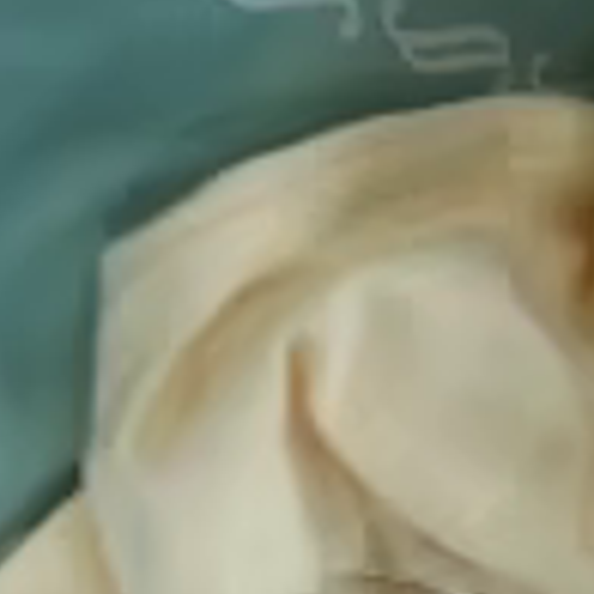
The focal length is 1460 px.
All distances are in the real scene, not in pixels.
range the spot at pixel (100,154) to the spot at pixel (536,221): 3 inches
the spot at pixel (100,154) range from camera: 8 inches
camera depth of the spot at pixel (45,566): 9 inches
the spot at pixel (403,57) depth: 9 inches
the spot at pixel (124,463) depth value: 8 inches
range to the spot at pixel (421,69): 9 inches
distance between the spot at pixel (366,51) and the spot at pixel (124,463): 3 inches
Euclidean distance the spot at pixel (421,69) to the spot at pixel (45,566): 4 inches
